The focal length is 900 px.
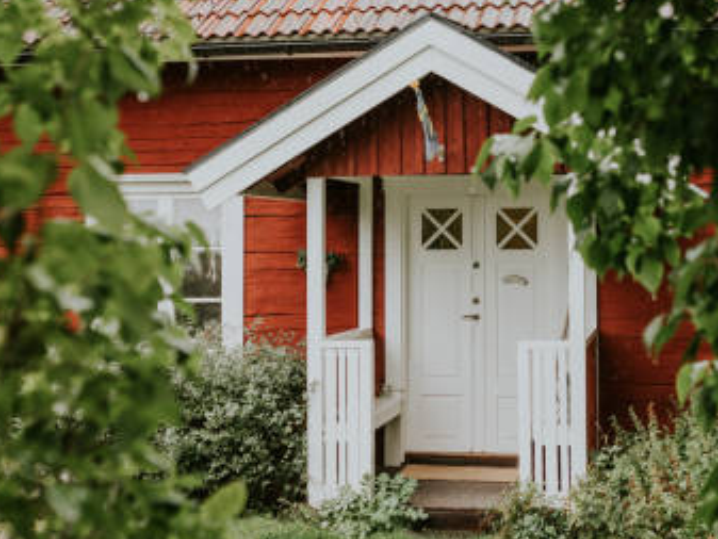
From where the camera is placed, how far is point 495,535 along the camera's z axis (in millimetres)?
6548

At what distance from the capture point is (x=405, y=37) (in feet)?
21.0

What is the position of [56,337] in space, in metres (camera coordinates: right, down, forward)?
(-0.39, 0.09, 1.20)

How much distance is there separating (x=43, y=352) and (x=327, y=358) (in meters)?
5.87

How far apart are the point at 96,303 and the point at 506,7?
7.57m

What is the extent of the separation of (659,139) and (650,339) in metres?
0.42

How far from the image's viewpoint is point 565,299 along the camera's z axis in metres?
7.98

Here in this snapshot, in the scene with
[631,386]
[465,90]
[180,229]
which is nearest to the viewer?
[180,229]

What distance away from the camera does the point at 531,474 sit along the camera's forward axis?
6.66 meters

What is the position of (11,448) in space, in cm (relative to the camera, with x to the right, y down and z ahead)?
(-43, 22, 117)

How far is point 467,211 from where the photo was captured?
27.1 feet

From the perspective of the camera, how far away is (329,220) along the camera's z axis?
27.5 ft

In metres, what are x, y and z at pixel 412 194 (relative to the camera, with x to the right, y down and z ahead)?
(0.50, -0.70, 8.36)

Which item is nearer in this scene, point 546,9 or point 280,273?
point 546,9

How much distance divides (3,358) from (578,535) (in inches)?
233

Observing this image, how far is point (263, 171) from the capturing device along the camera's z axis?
21.9 feet

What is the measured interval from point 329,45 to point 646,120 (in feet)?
22.9

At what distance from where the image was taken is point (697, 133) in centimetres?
133

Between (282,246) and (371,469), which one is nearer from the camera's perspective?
(371,469)

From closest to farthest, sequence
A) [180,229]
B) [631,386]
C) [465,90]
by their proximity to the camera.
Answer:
[180,229]
[465,90]
[631,386]

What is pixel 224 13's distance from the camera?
885cm

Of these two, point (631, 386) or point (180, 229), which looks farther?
point (631, 386)

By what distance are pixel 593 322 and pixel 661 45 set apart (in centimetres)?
644
